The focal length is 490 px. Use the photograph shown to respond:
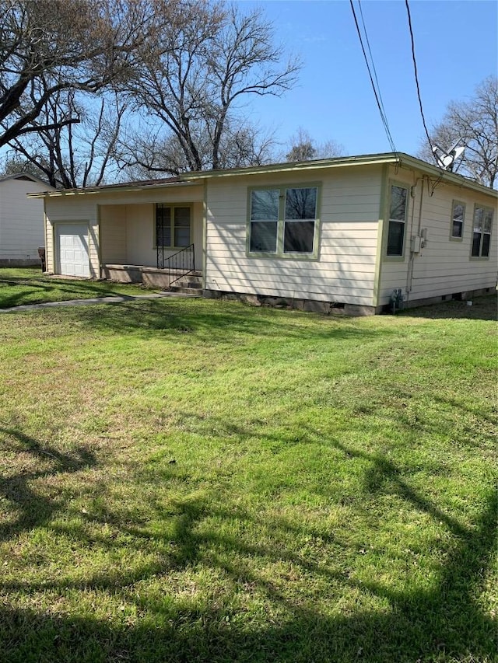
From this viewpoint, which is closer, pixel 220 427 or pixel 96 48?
pixel 220 427

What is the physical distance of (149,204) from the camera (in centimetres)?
1552

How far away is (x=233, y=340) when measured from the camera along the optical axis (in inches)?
271

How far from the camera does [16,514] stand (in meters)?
2.62

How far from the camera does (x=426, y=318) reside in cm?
930

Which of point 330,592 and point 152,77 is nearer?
point 330,592

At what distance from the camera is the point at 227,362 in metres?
5.62

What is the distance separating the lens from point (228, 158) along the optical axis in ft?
97.5

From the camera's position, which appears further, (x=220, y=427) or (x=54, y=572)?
(x=220, y=427)

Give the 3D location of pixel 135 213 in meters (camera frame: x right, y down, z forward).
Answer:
(-3.81, -3.98, 16.42)

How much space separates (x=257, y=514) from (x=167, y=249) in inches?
541

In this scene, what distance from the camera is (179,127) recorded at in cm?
2772

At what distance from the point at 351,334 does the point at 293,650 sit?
5.98m

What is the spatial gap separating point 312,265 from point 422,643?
8.88 meters

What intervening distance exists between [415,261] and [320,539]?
9.20 metres

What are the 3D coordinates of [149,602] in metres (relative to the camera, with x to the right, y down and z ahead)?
(-0.41, 1.12, 2.01)

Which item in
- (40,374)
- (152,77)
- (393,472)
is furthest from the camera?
(152,77)

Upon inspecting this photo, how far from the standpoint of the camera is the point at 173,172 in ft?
97.0

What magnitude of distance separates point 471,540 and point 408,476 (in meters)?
0.62

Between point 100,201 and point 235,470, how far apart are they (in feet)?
46.3

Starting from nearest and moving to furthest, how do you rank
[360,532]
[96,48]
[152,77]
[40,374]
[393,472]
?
[360,532] → [393,472] → [40,374] → [96,48] → [152,77]

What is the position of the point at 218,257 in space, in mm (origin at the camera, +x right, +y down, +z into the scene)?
(-753, -1810, 11961)

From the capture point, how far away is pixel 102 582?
212cm
